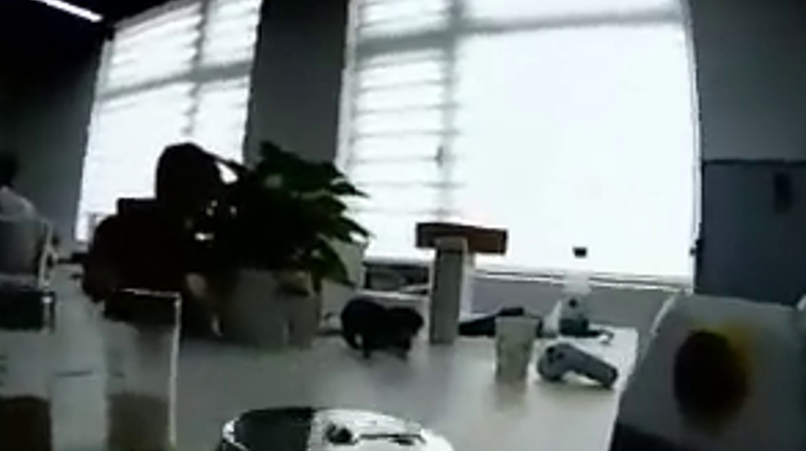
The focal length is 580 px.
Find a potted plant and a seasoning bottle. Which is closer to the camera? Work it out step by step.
Potted plant: at (284, 224), depth ≈ 102.4 cm
Seasoning bottle: at (141, 320), depth ≈ 38.8 cm
Compare the depths: 38.8 < 102.4
Closer: seasoning bottle
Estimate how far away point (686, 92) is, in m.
2.01
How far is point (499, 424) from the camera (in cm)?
56.7
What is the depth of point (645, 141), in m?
2.11
